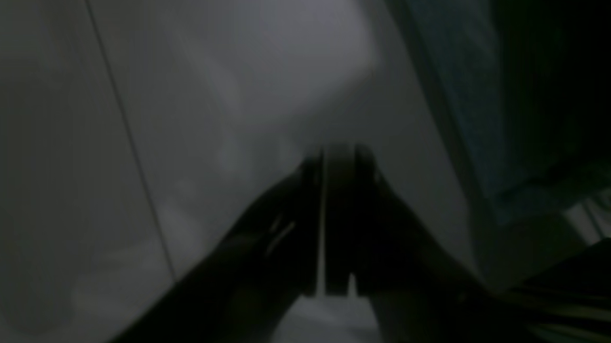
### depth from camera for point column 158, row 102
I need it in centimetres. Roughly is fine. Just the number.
16

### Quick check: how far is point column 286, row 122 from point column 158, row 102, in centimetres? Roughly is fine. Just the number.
6

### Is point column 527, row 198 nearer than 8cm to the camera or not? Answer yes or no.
no

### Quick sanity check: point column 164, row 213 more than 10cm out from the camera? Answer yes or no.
yes

